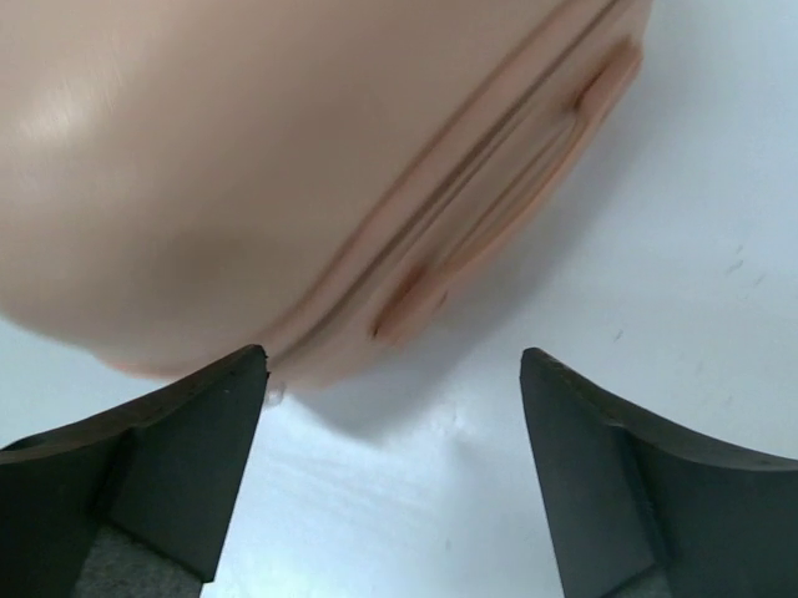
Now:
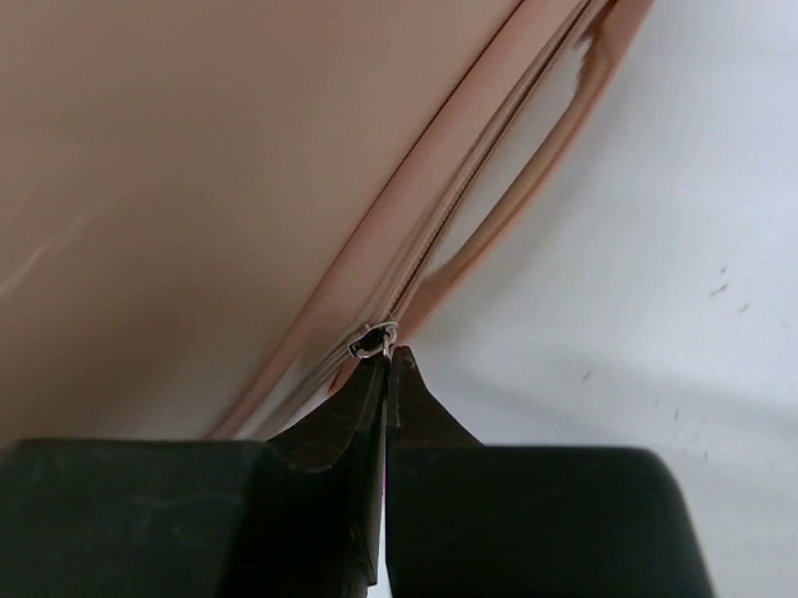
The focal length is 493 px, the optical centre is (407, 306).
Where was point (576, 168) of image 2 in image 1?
[608, 176]
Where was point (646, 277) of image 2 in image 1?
[669, 253]
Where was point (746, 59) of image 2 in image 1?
[752, 83]
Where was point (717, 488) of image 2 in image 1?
[742, 424]
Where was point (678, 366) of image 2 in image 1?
[701, 323]
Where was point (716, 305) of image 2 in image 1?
[733, 273]
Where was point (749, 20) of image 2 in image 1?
[754, 55]
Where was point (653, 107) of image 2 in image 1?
[672, 126]
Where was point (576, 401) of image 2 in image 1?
[611, 351]
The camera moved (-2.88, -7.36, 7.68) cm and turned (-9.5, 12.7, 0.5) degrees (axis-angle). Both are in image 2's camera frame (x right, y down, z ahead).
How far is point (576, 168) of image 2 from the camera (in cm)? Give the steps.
Match in image 1: (608, 176)
Lens distortion: small
Corrected for the turn = (608, 176) rotated by (9.5, -12.7, -0.5) degrees = (495, 94)
Shift in x = 495 - 576 = -81 px
Pixels from centre = 495 - 407 = 88 px
Depth = (focal length · move right - pixels from centre · move ahead) / shift = (493 · (-2.88) - 88 · 7.68) / (-81) = (-1419.84 - 675.84) / (-81) = -2095.68 / (-81) = 25.9 cm
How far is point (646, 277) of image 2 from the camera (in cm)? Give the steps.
Match in image 1: (669, 253)
Lens distortion: small
Corrected for the turn = (669, 253) rotated by (9.5, -12.7, -0.5) degrees = (546, 174)
Shift in y = 174 - 277 = -103 px
Pixels from centre = 174 - 306 = -132 px
Depth = (focal length · move down - pixels from centre · move ahead) / shift = (493 · (-7.36) - (-132) · 7.68) / (-103) = (-3628.48 - (-1013.76)) / (-103) = -2614.72 / (-103) = 25.4 cm
